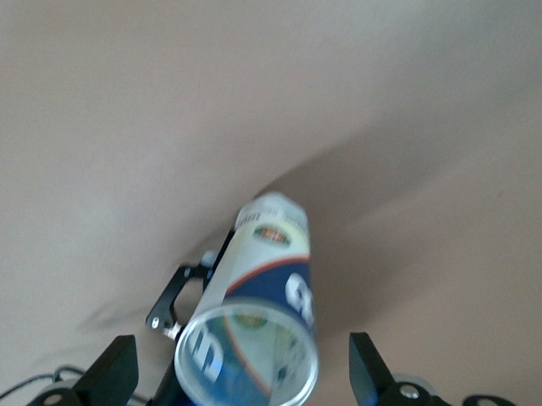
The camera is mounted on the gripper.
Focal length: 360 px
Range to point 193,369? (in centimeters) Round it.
22
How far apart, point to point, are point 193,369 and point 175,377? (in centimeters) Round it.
9
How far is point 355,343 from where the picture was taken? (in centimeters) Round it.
14
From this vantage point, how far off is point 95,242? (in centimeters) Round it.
41
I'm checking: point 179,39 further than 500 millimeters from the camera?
No.
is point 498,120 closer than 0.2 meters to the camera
No.
